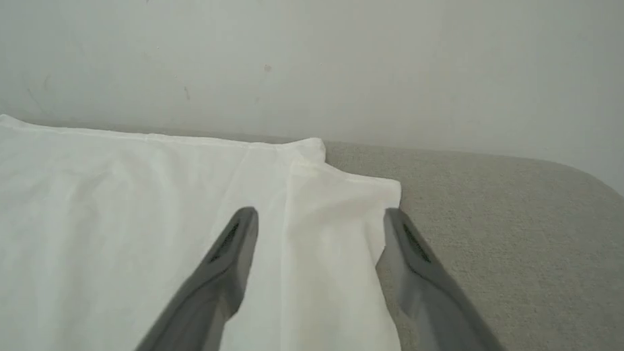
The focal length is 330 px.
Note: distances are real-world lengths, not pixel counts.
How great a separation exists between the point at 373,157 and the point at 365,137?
16.6 centimetres

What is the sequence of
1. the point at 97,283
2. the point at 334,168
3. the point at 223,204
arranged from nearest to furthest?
the point at 97,283 → the point at 223,204 → the point at 334,168

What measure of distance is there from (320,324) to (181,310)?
127 mm

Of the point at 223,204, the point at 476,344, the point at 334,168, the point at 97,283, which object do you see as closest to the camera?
the point at 476,344

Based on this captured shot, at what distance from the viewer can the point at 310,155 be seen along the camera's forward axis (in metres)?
0.330

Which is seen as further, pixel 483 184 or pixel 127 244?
pixel 483 184

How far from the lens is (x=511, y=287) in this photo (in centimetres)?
21.2

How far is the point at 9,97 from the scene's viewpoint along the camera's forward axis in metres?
0.528

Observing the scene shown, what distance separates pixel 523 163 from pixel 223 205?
340 mm

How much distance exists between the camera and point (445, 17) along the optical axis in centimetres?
39.4

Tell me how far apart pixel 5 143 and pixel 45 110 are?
25.5 centimetres

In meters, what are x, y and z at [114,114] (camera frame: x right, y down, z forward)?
(-0.314, -0.096, 0.525)

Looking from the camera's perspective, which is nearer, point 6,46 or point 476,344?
point 476,344

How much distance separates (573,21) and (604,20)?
38 mm

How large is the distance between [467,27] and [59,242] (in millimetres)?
461

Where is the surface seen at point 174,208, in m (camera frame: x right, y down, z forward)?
(-0.104, 0.025, 0.250)

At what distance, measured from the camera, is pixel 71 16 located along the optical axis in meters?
0.436

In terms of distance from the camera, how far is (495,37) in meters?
0.402

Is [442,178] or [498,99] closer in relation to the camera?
[442,178]

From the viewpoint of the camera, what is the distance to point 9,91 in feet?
1.712

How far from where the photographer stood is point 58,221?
0.231m

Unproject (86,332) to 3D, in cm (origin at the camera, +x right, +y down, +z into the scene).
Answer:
(-11.5, 8.0, 16.8)

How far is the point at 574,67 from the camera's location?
41.4cm
